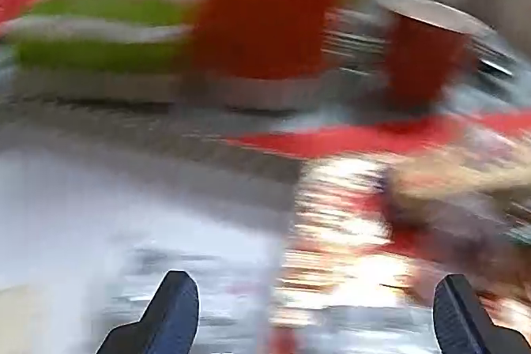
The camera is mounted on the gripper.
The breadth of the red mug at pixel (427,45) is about 7.5 centimetres.
